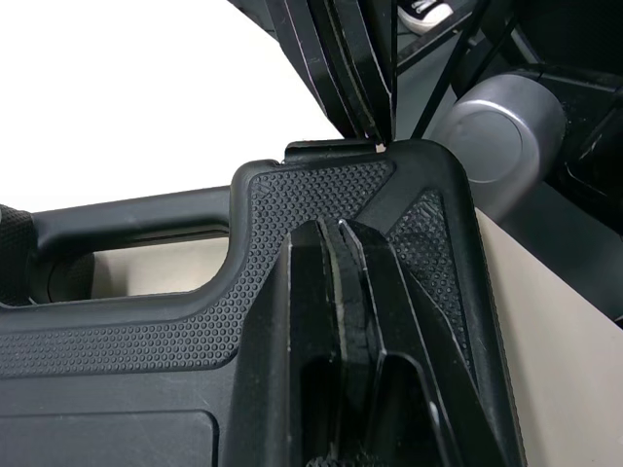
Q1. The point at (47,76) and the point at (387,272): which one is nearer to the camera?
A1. point at (387,272)

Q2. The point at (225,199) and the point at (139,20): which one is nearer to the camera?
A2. point at (225,199)

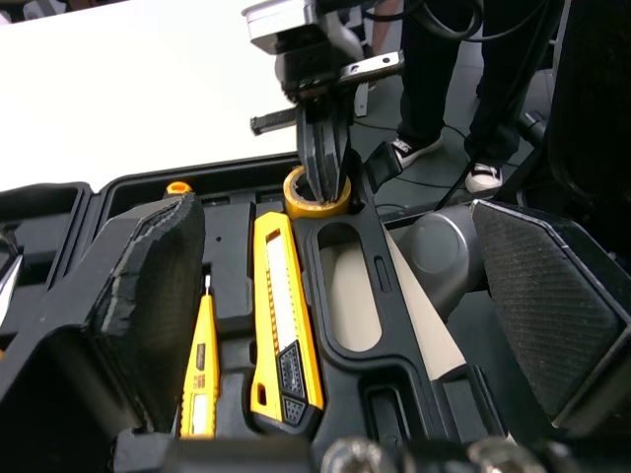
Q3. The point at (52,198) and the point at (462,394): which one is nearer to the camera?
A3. point at (462,394)

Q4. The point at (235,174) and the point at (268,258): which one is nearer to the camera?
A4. point at (268,258)

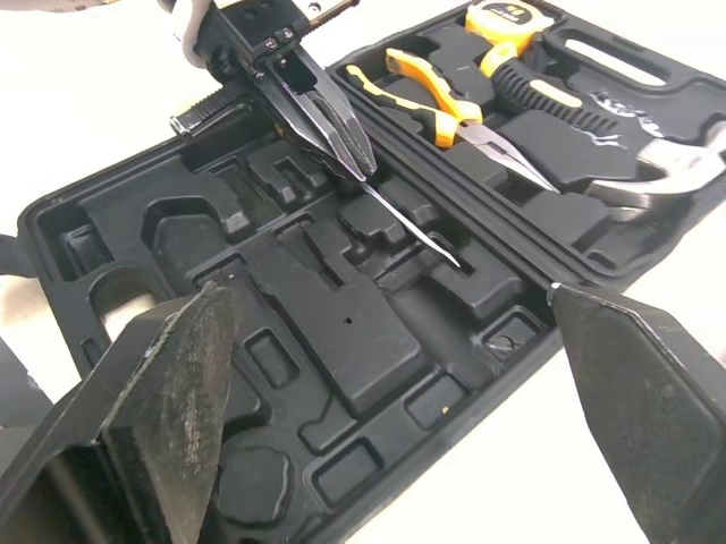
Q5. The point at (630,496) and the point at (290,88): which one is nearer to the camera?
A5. point at (630,496)

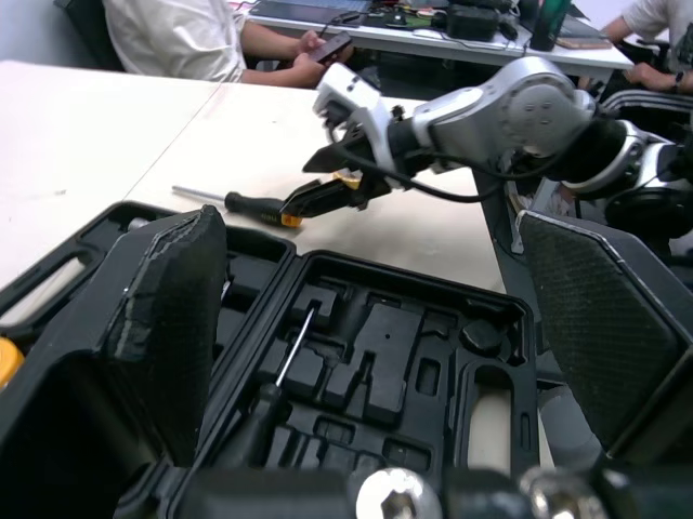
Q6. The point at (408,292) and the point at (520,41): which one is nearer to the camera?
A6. point at (408,292)

